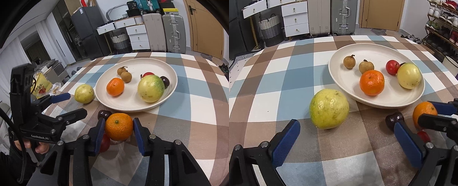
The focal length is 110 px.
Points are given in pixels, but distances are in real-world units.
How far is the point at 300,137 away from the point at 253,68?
258 mm

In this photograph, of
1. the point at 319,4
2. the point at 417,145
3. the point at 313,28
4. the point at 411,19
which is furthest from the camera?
the point at 411,19

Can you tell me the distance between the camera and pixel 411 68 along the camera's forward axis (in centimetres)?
16.9

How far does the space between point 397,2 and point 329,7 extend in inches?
57.64

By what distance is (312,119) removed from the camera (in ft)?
0.406

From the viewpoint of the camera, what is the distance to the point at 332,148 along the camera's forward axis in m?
0.131

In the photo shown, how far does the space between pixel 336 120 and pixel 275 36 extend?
1.707 m

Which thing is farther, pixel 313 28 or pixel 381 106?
pixel 313 28

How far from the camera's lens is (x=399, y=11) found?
64.62 inches

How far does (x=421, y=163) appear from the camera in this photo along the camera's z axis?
52 mm

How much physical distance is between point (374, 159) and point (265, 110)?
185mm

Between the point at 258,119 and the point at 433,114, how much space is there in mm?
257

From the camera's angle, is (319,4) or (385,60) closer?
(385,60)

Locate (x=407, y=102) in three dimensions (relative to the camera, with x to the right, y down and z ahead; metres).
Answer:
(0.107, 0.018, 0.167)

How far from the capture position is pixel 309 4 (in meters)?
1.031

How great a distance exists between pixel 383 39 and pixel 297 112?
381 millimetres

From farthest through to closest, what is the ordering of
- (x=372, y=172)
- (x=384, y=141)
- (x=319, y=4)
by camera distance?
(x=319, y=4) > (x=384, y=141) > (x=372, y=172)

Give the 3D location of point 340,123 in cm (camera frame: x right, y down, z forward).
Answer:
(-0.4, 3.6, 13.1)

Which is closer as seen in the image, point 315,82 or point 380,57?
point 315,82

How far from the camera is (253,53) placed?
3.927ft

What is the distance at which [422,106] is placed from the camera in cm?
12.6

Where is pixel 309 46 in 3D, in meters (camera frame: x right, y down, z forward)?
(-0.103, -0.141, 0.311)

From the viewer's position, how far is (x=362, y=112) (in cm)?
16.8
